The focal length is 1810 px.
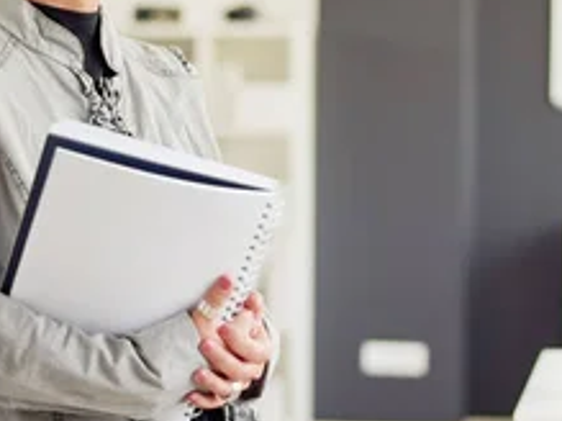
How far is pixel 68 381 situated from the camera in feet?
5.44

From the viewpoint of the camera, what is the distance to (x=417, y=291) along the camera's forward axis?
22.0 feet

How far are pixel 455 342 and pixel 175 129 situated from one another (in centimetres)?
479

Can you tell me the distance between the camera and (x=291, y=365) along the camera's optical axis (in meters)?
6.43

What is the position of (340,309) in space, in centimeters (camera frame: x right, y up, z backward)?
(22, -37, -673)

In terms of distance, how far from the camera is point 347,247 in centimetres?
671

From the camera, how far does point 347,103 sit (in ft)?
21.9

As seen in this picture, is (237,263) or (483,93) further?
(483,93)

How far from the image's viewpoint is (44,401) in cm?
168

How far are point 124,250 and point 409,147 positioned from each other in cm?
503

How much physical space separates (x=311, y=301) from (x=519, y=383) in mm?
891

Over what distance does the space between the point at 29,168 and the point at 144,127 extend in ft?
0.64

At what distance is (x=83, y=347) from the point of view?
167cm

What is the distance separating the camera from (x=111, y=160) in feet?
5.29

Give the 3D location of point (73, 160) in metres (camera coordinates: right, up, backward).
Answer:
(-0.18, 0.04, -1.60)

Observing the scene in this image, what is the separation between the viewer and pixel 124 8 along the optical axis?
685 cm

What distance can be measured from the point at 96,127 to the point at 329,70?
4.96 metres

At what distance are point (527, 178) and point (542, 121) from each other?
0.74 feet

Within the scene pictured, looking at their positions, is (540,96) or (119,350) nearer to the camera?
(119,350)

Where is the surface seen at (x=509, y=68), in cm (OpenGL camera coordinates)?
(88, 55, -691)

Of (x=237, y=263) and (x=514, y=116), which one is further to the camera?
(x=514, y=116)
